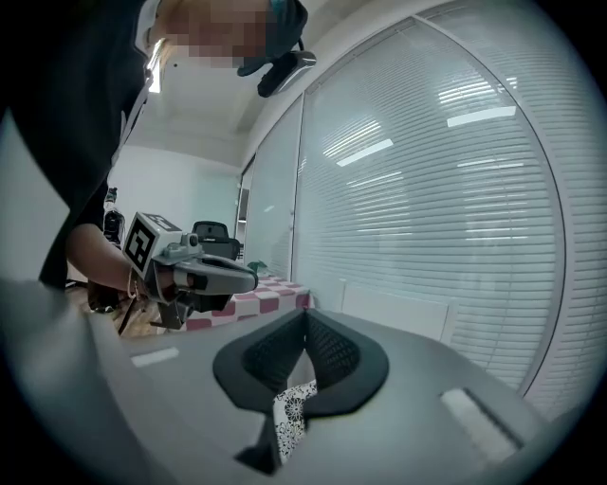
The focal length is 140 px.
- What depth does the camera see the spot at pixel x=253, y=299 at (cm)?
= 49.4
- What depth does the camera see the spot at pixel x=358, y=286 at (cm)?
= 45.3
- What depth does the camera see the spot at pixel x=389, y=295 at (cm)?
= 36.3
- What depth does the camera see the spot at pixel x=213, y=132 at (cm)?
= 233.5
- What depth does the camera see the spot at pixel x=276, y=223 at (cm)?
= 105.6
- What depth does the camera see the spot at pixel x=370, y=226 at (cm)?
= 49.0
